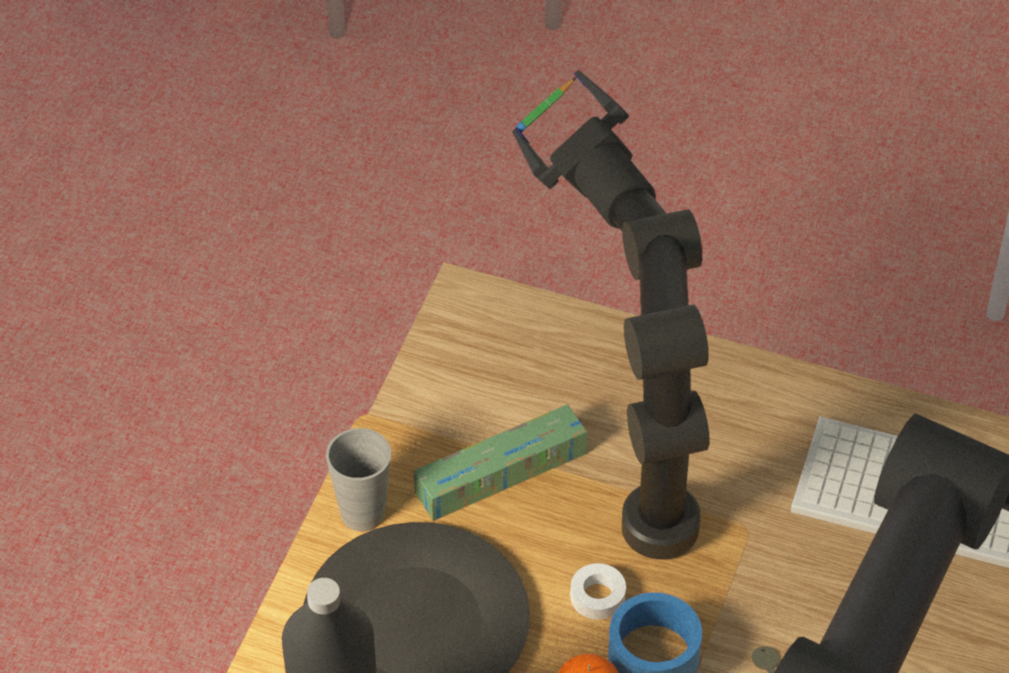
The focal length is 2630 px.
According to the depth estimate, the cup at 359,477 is 2.87 m from the camera.
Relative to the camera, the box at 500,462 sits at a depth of 2.87 m.
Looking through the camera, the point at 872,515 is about 2.85 m away.
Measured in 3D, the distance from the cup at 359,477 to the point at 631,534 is 0.30 m.
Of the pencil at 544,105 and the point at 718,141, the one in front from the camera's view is the pencil at 544,105.
